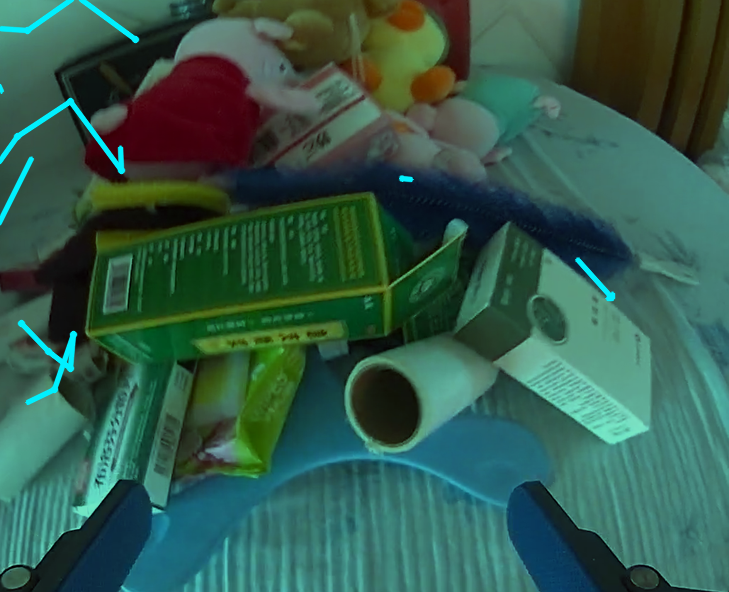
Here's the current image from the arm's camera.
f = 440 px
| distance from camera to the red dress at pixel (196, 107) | 24.3 cm. |
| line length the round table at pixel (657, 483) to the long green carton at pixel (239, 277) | 28.9 cm. |
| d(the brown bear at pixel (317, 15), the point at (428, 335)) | 27.8 cm. |
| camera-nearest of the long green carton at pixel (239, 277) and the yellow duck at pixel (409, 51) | The long green carton. |
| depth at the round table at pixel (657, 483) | 22.6 cm. |
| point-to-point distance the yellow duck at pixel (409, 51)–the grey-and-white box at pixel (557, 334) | 34.7 cm. |
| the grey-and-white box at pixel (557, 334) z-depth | 22.5 cm. |
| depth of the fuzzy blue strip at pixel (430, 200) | 25.5 cm. |
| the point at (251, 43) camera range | 29.2 cm. |
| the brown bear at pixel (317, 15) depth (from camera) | 31.6 cm. |
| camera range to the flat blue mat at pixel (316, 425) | 24.1 cm. |
